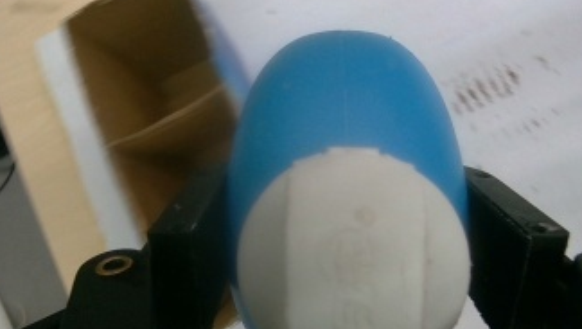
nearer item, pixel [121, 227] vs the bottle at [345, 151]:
bottle at [345, 151]
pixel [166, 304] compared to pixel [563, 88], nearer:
pixel [166, 304]
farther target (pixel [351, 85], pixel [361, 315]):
pixel [351, 85]
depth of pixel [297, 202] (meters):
0.063
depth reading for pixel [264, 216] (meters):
0.069
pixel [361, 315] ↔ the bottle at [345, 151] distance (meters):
0.027
